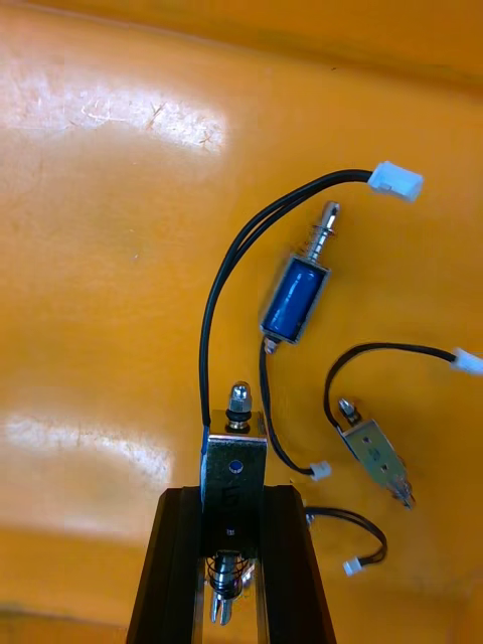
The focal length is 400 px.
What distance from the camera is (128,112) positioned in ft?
0.454

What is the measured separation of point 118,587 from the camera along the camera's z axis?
0.641 ft

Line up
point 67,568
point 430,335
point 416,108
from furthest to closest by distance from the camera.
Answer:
point 67,568 > point 430,335 > point 416,108

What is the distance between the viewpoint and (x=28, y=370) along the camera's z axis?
0.165 metres

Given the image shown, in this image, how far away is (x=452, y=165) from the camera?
142 millimetres

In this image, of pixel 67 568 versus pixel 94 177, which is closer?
pixel 94 177

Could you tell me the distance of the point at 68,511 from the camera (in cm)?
18.4

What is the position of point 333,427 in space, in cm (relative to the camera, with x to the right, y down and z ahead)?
(4.3, 4.9, 16.9)

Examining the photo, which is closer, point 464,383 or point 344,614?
point 464,383

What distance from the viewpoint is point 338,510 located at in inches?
7.11

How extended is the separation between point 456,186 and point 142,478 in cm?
17.6

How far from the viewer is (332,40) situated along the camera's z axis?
12.2 centimetres

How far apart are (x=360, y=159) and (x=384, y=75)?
0.027 meters

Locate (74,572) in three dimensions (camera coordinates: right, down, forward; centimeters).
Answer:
(-7.8, 12.8, 19.3)

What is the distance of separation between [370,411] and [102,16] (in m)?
0.177

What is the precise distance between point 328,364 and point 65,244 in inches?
4.49

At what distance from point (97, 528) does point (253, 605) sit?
0.288 ft

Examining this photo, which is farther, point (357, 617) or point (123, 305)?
point (357, 617)

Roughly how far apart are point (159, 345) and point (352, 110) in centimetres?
11.3

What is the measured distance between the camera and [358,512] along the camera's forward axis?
0.594 feet

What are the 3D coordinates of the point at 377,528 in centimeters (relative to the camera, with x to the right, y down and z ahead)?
(6.8, 10.1, 18.3)

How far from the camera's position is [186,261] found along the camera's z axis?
152mm

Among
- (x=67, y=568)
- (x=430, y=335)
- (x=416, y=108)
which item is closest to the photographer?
(x=416, y=108)
